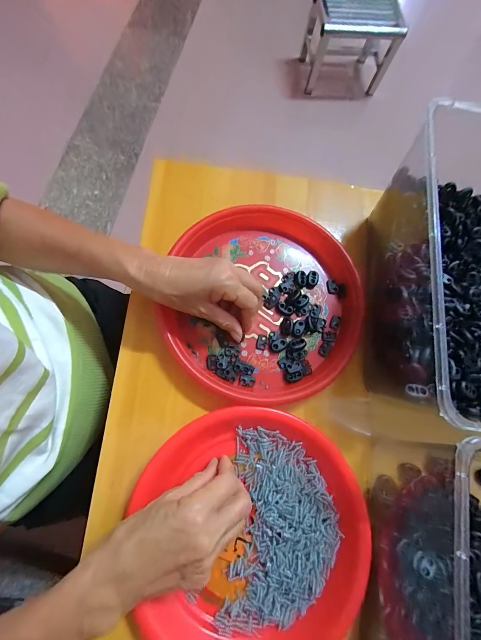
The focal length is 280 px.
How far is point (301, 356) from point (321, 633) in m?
0.26

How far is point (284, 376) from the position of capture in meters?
0.34

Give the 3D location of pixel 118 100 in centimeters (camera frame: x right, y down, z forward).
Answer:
(-46.0, -82.7, 103.8)

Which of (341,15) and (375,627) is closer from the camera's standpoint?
(375,627)

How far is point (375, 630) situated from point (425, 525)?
4.07 inches

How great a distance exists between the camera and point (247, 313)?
303 millimetres

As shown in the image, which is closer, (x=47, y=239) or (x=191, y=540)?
(x=191, y=540)

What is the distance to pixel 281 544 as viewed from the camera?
286 millimetres

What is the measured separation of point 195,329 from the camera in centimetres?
34.0

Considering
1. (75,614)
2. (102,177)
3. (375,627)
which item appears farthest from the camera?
(102,177)

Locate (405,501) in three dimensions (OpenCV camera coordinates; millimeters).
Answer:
(173, 190, 304)

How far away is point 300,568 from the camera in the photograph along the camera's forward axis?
283 millimetres

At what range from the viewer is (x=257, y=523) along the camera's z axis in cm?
29.2

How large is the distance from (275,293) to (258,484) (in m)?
0.22

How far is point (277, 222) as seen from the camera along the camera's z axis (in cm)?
37.3

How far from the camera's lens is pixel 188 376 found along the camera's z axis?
0.31 meters

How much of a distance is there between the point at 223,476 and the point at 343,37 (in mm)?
1602

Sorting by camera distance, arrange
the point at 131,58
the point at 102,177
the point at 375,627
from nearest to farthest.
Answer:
1. the point at 375,627
2. the point at 102,177
3. the point at 131,58

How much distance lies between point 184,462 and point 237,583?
12.4 cm

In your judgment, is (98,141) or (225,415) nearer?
(225,415)

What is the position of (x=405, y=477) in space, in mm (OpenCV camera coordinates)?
(179, 171, 315)

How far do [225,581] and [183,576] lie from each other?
0.09 metres

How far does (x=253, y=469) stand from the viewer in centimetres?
30.5
